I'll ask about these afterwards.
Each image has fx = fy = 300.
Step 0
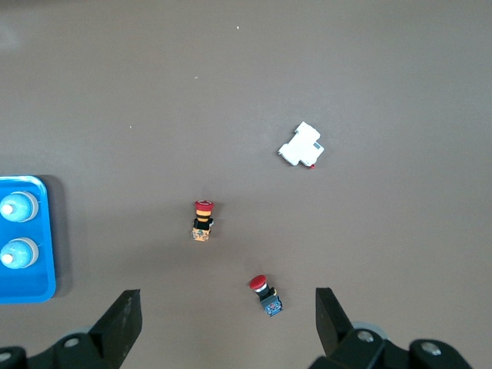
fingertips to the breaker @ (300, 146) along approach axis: 0.418 metres
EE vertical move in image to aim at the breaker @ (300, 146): Up
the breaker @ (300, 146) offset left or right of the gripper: Right by 0.116 metres
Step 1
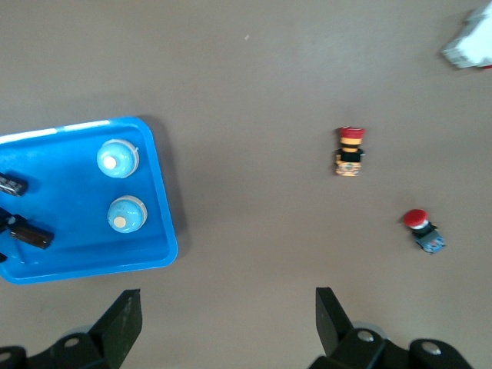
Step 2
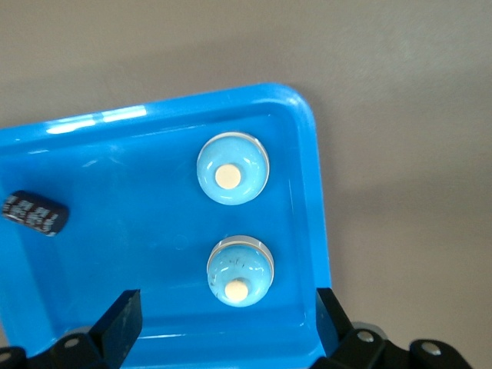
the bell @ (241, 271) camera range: 0.254 metres
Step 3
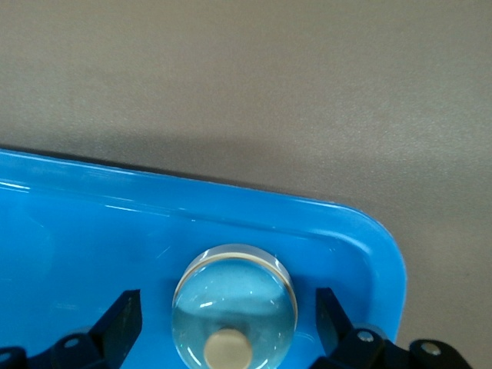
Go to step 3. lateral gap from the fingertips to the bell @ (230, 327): Right by 0.003 metres
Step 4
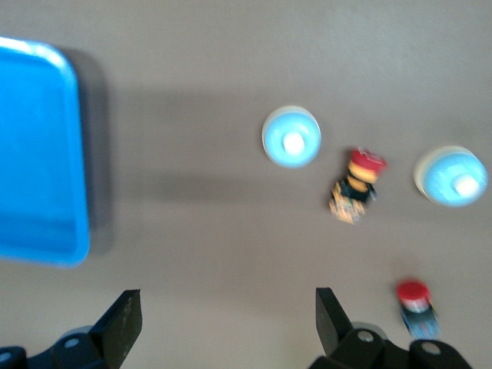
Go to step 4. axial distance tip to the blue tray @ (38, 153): 0.209 metres
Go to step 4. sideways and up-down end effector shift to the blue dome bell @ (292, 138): Right by 0.056 metres; up by 0.090 metres
